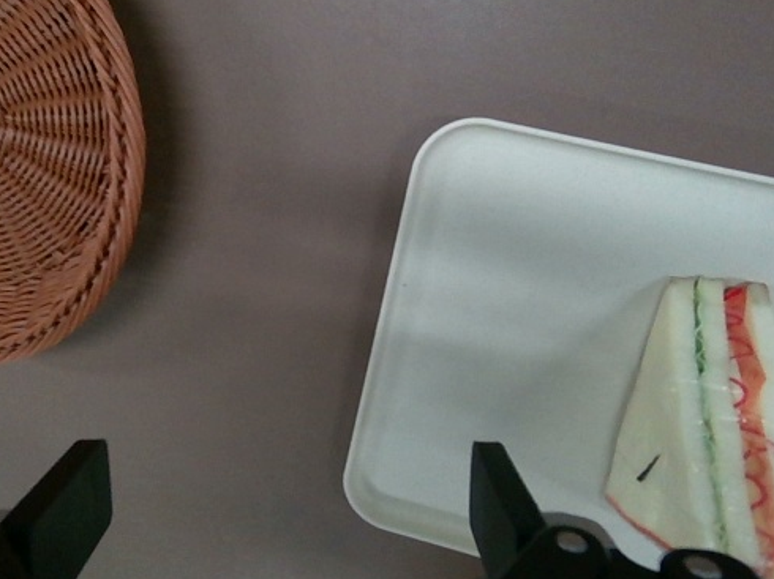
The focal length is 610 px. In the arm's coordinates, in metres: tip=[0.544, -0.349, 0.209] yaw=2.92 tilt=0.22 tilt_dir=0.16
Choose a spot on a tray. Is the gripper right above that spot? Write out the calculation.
Tray: pixel (542, 240)
Where the gripper would land: (388, 258)
Offset right in the image ≈ 0.085 m
Offset up in the image ≈ 0.014 m
Image right, in the arm's axes = (cos(yaw), sin(yaw)) = (cos(2.92), sin(2.92)) = (-0.976, 0.220)
Image up, in the arm's axes = (-sin(yaw), cos(yaw)) = (-0.220, -0.976)
Move = offset right * image right + offset up * image up = 0.085 * (-0.976, 0.220) + 0.014 * (-0.220, -0.976) = (-0.086, 0.005) m
New position = tip + move = (0.544, -0.349) + (-0.086, 0.005) = (0.458, -0.344) m
Length of the move = sqrt((-0.086)^2 + 0.005^2) = 0.086 m
Lined up (within 0.02 m)? 0.086 >= 0.02, so no
